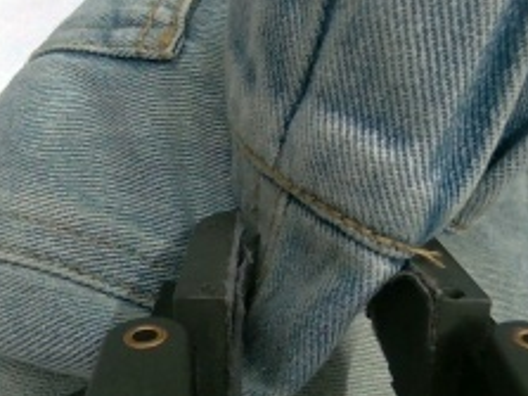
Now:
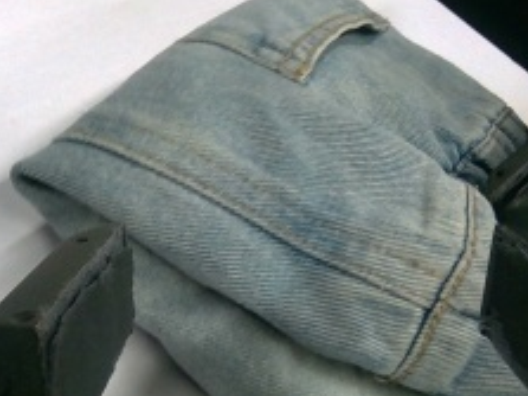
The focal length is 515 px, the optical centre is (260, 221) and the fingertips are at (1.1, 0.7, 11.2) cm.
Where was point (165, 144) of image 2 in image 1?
[17, 224]
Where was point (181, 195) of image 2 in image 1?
[47, 283]
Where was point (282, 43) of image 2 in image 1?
[139, 11]
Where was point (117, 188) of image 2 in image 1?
out of view
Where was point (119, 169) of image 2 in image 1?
out of view
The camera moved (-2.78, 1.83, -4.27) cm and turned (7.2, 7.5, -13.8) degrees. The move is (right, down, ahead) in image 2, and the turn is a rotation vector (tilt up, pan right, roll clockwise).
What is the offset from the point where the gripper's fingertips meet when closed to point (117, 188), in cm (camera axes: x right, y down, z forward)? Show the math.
Same point in image 1: out of view, so can't triangulate
Depth ≈ 13.0 cm
Right of the camera = (x - centre x) * depth / focal length = (117 - 260) * 13.0 / 515 = -3.6 cm
Down from the camera = (y - centre y) * depth / focal length = (188 - 221) * 13.0 / 515 = -0.8 cm
Offset = (right, down, depth) - fingertips = (-3.6, -0.8, 13.0) - (1.1, 0.7, 11.2) = (-4.7, -1.5, 1.8) cm
If I closed now, would that point be between the fingertips? no
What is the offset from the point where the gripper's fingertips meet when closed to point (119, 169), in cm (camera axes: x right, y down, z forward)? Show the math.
Same point in image 1: out of view, so can't triangulate
Depth ≈ 13.1 cm
Right of the camera = (x - centre x) * depth / focal length = (119 - 260) * 13.1 / 515 = -3.6 cm
Down from the camera = (y - centre y) * depth / focal length = (169 - 221) * 13.1 / 515 = -1.3 cm
Offset = (right, down, depth) - fingertips = (-3.6, -1.3, 13.1) - (1.1, 0.7, 11.2) = (-4.7, -2.0, 1.9) cm
If I closed now, would that point be between the fingertips? no
